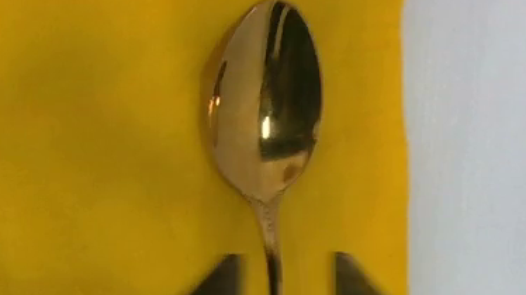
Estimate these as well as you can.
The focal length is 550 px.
How far am I from the thin golden spoon near 267,97, measured at the fingertips (cm)? Roughly is fine.
=> About 5 cm straight-line.
